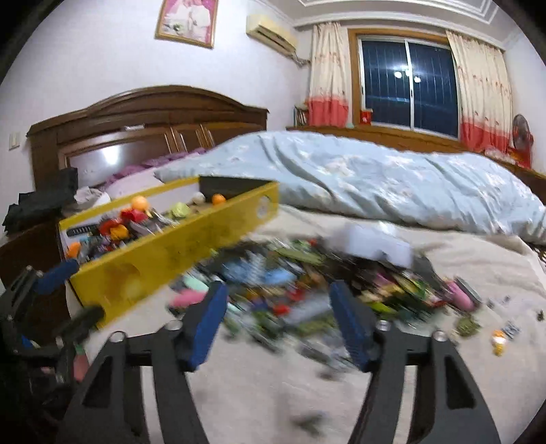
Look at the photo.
How far is the yellow box at (164, 252) from where the picture was taken?
1. 0.072 meters 2. 0.261 meters 3. 0.496 meters 4. 0.137 meters
Answer: 2. 0.261 meters
Find the depth of point (388, 111).
1. 2.148 meters 2. 4.417 meters 3. 9.084 meters
Answer: 1. 2.148 meters
At what distance from the camera does the wooden headboard at (144, 126) appear?
1. 0.675 meters 2. 0.980 meters
Answer: 2. 0.980 meters
Is the distance from the camera to the light blue duvet at (358, 177) smaller than the distance from the camera to the beige bed sheet at (259, 385)?
1. No 2. Yes
Answer: 1. No
Quick one: point (322, 189) nearer the lens than point (105, 299)?
1. Yes 2. No
Answer: 2. No
Tell me the distance between the camera and point (271, 260).
1. 0.540 meters 2. 0.300 meters 3. 0.167 meters 4. 0.093 meters
Answer: 2. 0.300 meters
How far away from the viewer does point (431, 274) sit?
1. 0.122 meters 2. 0.211 meters
Answer: 2. 0.211 meters
Estimate, in the real 3D scene, the distance from point (105, 299) to the light blue duvet at (358, 177).
1. 0.343 meters 2. 1.301 meters 3. 0.668 meters 4. 0.176 meters
Answer: 3. 0.668 meters
